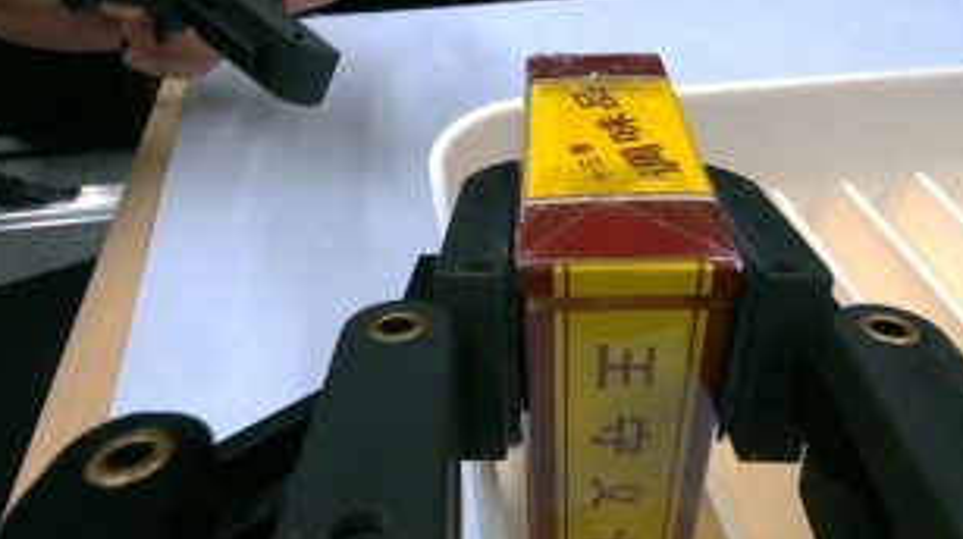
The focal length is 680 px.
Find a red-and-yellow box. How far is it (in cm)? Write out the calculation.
Pixel: (625, 255)
Opposite edges: (528, 311), (732, 311)
Size in pixels = 732 - 528 = 204 px
Physical size ≈ 2.3 cm
Distance from the camera = focal length * physical size / size in pixels = 680 * 2.3 / 204 = 7.7 cm
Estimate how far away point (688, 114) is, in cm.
17.4
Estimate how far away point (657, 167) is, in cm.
8.9
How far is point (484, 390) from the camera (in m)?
0.081
